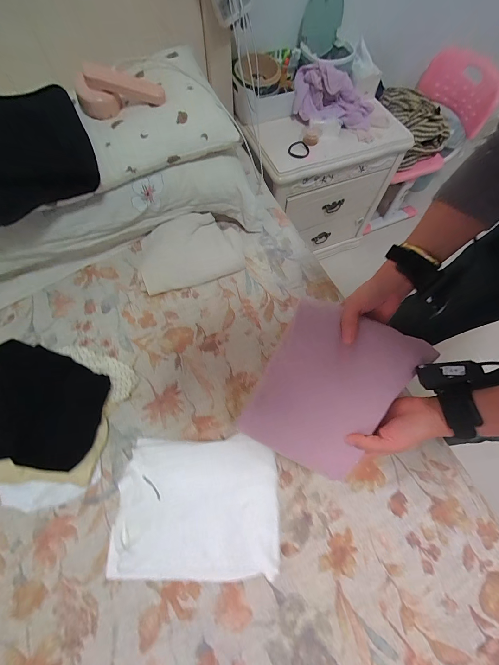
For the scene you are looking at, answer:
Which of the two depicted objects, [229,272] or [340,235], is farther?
[340,235]

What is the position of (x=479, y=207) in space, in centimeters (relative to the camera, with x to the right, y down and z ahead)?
(28.3, -15.3, 34.3)

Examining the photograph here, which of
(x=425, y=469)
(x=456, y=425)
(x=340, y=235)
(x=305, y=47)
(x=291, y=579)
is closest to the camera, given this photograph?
(x=456, y=425)

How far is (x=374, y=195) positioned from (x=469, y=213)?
0.89 meters

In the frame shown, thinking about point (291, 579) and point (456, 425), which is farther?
point (291, 579)

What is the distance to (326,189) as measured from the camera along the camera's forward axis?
0.96 meters

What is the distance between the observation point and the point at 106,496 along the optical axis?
1.643 ft

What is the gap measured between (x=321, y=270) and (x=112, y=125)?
547mm

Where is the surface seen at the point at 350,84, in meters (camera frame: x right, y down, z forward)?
(0.317, -0.779, 0.878)

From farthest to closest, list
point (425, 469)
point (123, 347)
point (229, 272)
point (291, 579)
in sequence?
point (229, 272), point (123, 347), point (425, 469), point (291, 579)

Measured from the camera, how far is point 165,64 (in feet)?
1.99

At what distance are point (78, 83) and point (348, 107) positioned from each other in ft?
2.58

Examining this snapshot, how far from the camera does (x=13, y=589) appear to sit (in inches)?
17.66

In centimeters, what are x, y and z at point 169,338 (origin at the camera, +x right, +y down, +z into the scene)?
(-17.6, 1.4, 62.0)

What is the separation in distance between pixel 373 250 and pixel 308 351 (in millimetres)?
1333

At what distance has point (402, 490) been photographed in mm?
506

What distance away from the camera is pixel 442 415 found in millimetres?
364

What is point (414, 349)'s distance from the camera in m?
0.40

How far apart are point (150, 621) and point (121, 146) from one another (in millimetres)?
823

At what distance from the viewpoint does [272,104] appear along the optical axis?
0.90 m

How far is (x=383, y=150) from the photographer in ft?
3.04

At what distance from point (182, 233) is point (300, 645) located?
0.81 metres

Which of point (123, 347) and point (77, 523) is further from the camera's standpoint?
point (123, 347)
